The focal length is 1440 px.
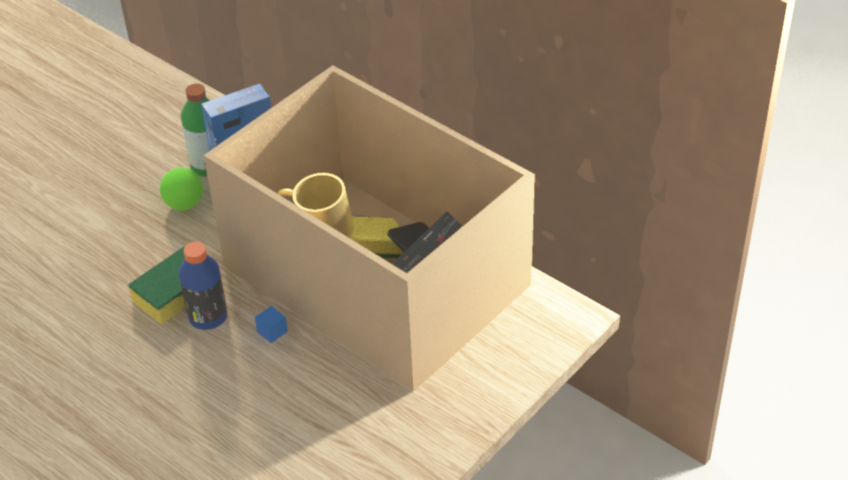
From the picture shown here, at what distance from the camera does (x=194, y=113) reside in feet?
7.294

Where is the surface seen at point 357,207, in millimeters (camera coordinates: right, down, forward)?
(-103, -50, 2238)

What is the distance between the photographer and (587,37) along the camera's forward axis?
230.7 centimetres

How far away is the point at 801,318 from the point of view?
3021mm

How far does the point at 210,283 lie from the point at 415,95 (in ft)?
2.679

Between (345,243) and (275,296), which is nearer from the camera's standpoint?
(345,243)

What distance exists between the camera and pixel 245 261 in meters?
2.105

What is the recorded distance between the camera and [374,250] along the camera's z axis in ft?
6.768

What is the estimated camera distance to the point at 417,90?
268.9 centimetres

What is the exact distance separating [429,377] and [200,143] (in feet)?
1.831

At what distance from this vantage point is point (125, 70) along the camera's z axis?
2.505 metres

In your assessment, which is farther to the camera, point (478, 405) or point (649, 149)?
point (649, 149)

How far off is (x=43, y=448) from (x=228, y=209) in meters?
0.415

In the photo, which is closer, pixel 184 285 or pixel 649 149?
pixel 184 285

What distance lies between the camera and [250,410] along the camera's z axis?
6.442ft

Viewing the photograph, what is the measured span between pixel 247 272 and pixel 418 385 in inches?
12.85

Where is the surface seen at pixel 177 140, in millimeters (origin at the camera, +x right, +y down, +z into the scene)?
(-405, -164, 2369)
